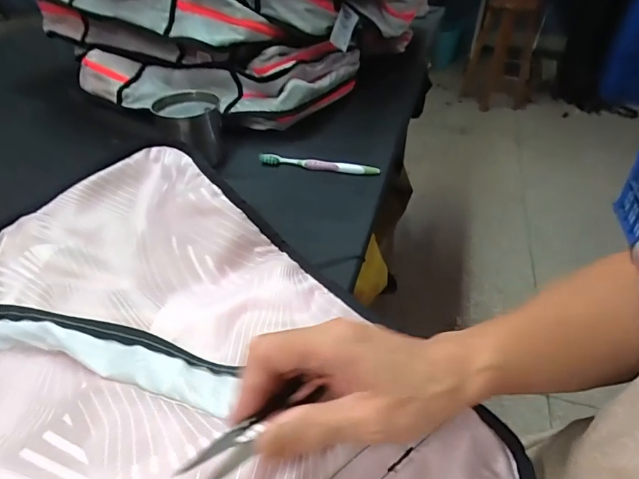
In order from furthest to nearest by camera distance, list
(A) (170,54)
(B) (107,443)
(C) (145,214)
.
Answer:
(A) (170,54), (C) (145,214), (B) (107,443)

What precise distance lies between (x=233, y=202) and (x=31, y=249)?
20.4 cm

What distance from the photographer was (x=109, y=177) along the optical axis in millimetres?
457

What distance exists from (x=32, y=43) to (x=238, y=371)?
93.6cm

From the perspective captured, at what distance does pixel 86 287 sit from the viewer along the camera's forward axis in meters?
0.40

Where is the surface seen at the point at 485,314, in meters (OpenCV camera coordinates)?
(0.593, 0.267, 1.526)

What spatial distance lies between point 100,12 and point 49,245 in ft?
1.94

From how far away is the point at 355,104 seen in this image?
37.55 inches

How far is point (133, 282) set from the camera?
1.328 ft

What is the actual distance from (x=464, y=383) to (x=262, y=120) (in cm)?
59.7

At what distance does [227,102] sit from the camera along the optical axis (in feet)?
2.51

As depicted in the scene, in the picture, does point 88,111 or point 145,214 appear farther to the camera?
point 88,111

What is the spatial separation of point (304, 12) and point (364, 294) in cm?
49.5

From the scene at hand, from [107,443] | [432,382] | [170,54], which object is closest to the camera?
[432,382]

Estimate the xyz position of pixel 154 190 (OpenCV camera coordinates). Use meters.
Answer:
(-0.178, -0.053, 0.459)

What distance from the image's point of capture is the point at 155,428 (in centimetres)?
27.1

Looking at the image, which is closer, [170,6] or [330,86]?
[170,6]

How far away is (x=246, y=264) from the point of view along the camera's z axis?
1.366 ft

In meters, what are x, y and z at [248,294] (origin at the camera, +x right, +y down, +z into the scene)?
(-0.064, 0.049, 0.384)

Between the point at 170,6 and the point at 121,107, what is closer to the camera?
the point at 170,6

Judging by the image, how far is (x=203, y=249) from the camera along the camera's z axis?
418 mm

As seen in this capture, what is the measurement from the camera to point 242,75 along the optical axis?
27.68 inches

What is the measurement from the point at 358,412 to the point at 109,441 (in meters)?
0.17
